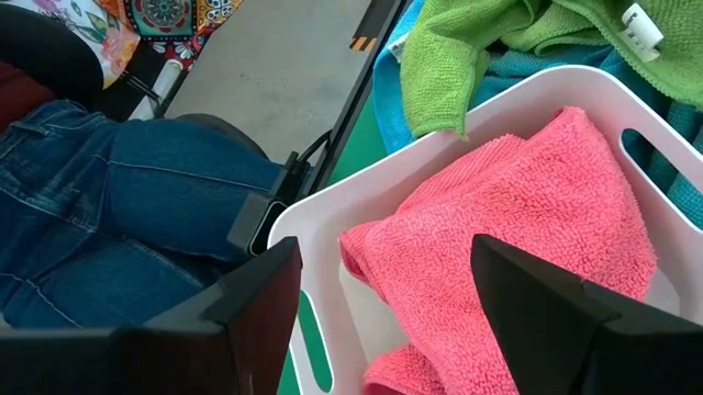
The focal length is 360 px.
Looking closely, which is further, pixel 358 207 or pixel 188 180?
pixel 188 180

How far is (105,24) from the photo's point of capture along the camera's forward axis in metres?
1.673

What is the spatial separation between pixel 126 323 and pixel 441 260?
44.5cm

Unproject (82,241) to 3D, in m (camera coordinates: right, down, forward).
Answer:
(-0.369, 0.062, 0.487)

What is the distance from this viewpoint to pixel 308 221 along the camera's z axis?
0.688 feet

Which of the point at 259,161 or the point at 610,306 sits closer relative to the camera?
the point at 610,306

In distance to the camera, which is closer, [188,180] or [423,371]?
[423,371]

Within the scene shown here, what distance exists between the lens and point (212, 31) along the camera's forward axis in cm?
204.8

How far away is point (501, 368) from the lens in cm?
14.8

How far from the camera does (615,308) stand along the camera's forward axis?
0.204ft

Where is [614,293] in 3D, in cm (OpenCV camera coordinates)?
(5.1, 1.8, 6.8)

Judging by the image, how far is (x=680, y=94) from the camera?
0.147 metres

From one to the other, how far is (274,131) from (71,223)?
113.1cm

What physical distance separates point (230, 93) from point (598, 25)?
1.822 m

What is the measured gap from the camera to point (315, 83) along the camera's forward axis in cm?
156.0

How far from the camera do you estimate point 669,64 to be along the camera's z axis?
15.1 cm

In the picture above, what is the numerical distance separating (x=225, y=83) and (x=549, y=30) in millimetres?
1852

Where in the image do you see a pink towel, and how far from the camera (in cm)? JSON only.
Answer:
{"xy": [516, 209], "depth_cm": 16.9}
